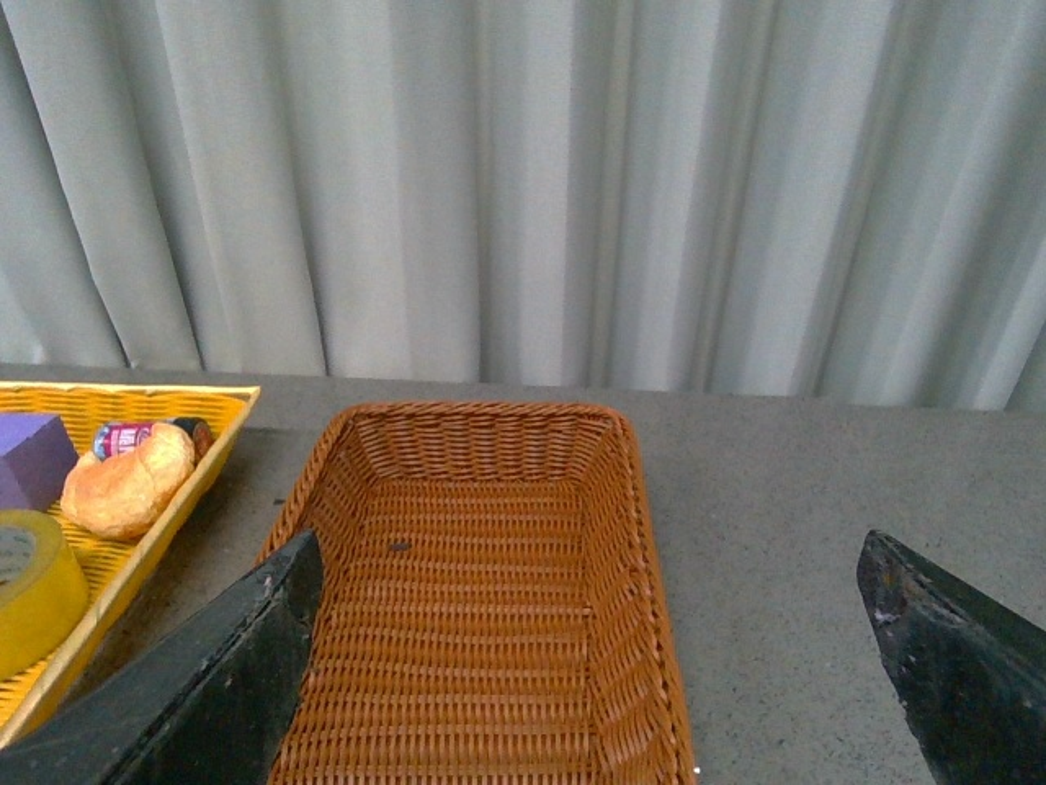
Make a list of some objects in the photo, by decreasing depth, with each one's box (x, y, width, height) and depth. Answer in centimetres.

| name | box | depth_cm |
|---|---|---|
| gray curtain | [0, 0, 1046, 409] | 59.5 |
| purple box | [0, 414, 77, 98] | 49.9 |
| bread roll | [60, 422, 134, 118] | 45.8 |
| yellow tray | [0, 383, 260, 364] | 45.3 |
| brown wicker basket | [260, 402, 436, 383] | 42.2 |
| yellow tape roll | [0, 510, 88, 170] | 39.0 |

